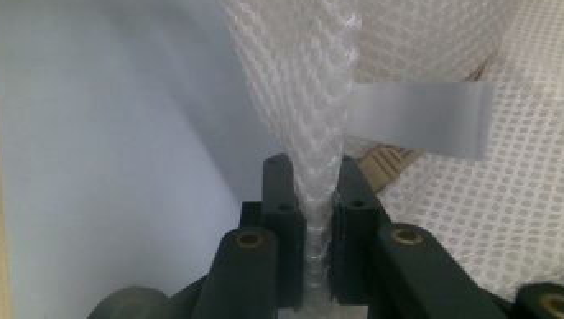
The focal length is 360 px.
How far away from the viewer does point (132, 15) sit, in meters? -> 0.195
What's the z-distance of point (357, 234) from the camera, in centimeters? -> 7.8
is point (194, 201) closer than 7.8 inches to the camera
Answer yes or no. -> yes
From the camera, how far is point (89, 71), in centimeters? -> 17.4
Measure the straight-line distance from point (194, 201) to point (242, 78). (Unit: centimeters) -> 6.6
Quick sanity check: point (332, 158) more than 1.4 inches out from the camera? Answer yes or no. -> yes
